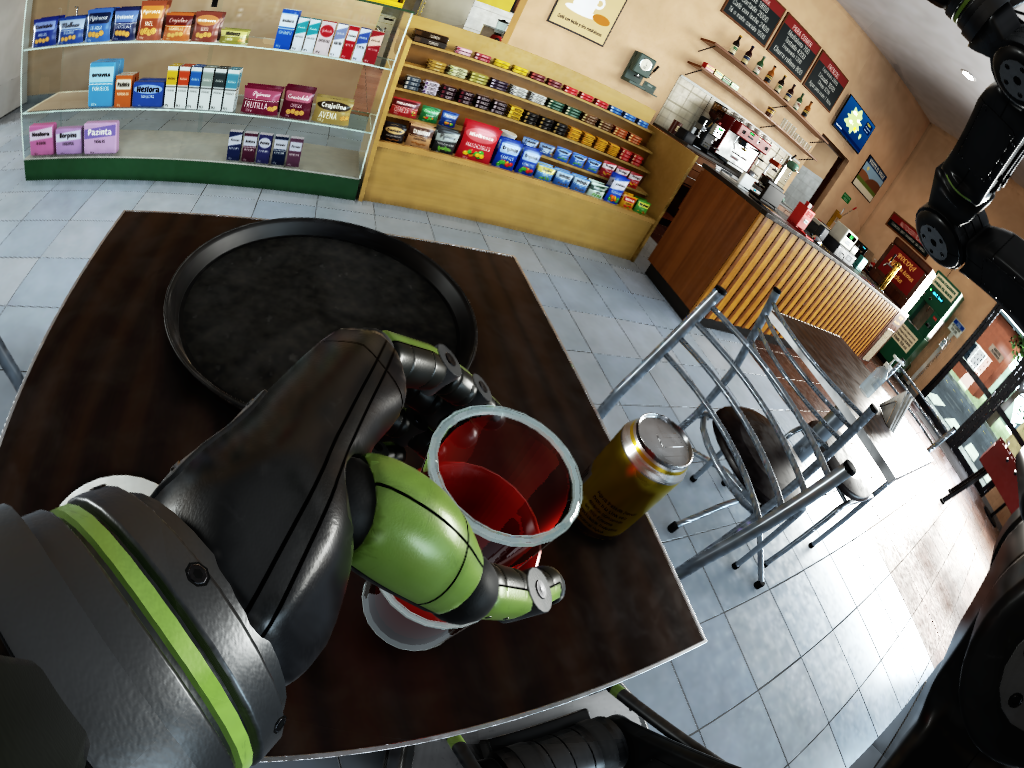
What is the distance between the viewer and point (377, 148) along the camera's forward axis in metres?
2.099

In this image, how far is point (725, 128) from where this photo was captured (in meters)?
3.945

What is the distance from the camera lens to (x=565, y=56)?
3.345m

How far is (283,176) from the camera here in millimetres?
2015

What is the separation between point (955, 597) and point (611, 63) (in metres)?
5.362

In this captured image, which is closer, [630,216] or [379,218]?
[379,218]

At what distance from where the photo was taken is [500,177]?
244.0cm

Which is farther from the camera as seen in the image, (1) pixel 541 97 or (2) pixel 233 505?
(1) pixel 541 97

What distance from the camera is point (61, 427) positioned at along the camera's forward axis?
0.249 m

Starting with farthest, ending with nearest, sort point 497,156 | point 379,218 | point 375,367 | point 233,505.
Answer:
point 497,156
point 379,218
point 375,367
point 233,505

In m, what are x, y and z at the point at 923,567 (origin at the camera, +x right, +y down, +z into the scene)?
(2.824, 1.259, 2.070)

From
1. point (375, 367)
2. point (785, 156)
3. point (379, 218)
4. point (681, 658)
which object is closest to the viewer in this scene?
point (375, 367)

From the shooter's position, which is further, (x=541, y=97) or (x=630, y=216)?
(x=630, y=216)

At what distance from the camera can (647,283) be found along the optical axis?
9.876 feet

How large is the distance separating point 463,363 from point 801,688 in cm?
171.7

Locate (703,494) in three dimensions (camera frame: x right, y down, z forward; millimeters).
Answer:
(771, 445, 1704)

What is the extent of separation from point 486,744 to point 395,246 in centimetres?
79.4

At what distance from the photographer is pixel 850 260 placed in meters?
3.092

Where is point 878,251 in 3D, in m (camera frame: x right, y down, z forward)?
(6.253, -2.261, 5.860)

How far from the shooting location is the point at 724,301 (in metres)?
2.750

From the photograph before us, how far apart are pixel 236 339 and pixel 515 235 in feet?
8.102

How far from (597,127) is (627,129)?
13.05 inches

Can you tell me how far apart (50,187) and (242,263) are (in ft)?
8.008
